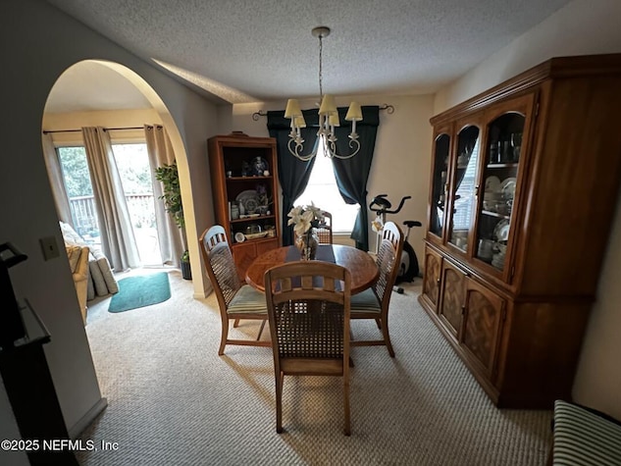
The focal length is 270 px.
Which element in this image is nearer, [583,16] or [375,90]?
[583,16]

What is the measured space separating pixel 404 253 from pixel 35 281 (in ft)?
11.0

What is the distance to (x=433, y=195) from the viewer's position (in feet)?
8.55

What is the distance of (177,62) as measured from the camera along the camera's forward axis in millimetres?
2264

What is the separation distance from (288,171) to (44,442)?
326 centimetres

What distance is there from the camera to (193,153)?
3.00 meters

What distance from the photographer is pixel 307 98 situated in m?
3.54

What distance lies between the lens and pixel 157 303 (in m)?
3.08

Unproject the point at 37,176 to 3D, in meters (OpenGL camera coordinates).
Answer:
(-1.40, 0.29, -1.37)

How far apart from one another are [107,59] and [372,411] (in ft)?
9.63

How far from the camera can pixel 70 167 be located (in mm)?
3961

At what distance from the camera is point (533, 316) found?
1.51m

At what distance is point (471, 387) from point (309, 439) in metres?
1.15

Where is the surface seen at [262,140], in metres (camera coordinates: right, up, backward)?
(-0.60, 1.16, -3.33)

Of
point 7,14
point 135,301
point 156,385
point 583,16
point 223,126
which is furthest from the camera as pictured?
point 223,126

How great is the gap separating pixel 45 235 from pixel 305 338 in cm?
148

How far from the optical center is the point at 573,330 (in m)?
1.51

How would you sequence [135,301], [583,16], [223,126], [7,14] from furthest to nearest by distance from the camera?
[223,126], [135,301], [583,16], [7,14]

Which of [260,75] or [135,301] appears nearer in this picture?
[260,75]

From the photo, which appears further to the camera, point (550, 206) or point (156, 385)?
point (156, 385)

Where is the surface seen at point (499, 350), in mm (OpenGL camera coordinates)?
(1161, -721, -1622)

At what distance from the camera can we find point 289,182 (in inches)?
149

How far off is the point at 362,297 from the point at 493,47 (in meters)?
2.28
